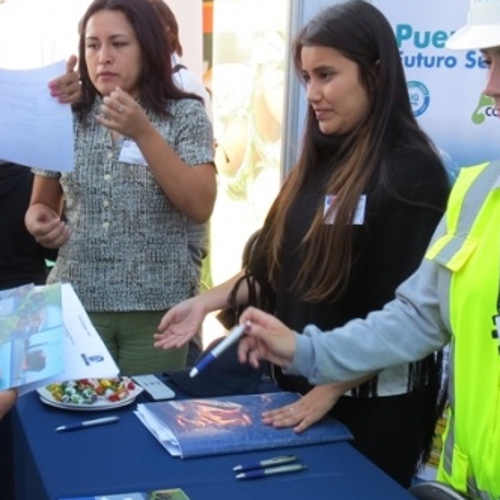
how long the blue booklet is? -> 0.3 meters
So how far away from us is the ballpoint pen at (x=270, y=472) in this picture? -> 1.4 meters
Based on this photo, what's the distance between the small white plate at (x=95, y=402) and the blue booklet at (x=231, y=425)? -> 0.2 meters
